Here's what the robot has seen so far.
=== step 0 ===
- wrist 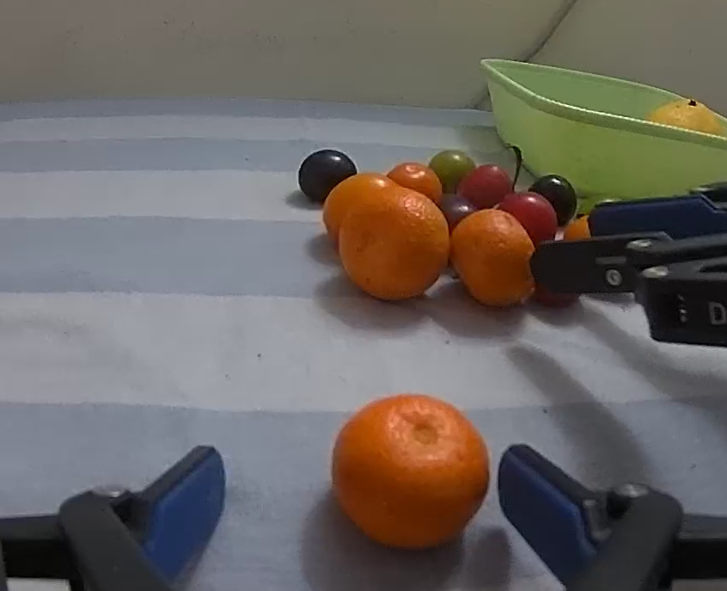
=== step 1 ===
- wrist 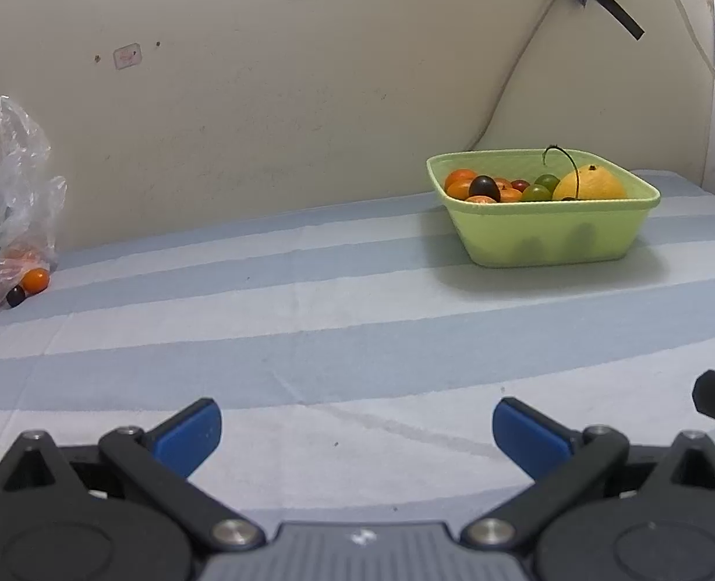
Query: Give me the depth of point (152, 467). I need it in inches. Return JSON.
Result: {"value_in": 3.0}
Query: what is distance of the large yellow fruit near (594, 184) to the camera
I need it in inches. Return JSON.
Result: {"value_in": 10.9}
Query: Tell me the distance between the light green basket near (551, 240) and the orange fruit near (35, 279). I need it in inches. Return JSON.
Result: {"value_in": 19.4}
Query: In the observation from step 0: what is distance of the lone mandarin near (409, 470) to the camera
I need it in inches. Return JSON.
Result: {"value_in": 5.4}
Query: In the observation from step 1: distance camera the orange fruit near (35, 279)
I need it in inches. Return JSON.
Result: {"value_in": 14.9}
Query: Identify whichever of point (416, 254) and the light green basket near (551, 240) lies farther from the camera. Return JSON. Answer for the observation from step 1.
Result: {"value": "point (416, 254)"}
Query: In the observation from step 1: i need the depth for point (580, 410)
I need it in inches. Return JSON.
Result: {"value_in": 7.1}
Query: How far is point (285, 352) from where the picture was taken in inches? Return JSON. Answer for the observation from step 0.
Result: {"value_in": 8.1}
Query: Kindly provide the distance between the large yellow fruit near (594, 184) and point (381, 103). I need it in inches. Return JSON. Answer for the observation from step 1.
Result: {"value_in": 9.4}
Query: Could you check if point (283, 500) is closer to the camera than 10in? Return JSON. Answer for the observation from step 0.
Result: {"value": true}
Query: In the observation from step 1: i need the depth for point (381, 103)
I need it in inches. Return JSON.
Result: {"value_in": 16.6}
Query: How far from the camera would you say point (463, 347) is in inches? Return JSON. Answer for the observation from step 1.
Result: {"value_in": 9.1}
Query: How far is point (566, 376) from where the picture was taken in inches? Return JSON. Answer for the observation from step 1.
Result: {"value_in": 7.8}
